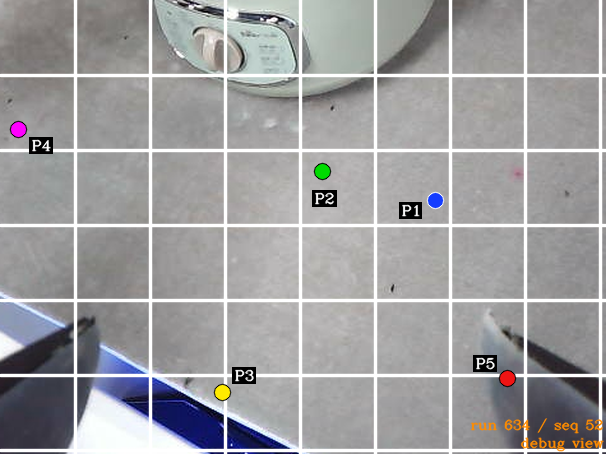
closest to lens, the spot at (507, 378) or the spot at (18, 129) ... The spot at (507, 378).
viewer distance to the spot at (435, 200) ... 442mm.
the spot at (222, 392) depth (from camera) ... 406mm.
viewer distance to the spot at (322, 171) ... 464mm.
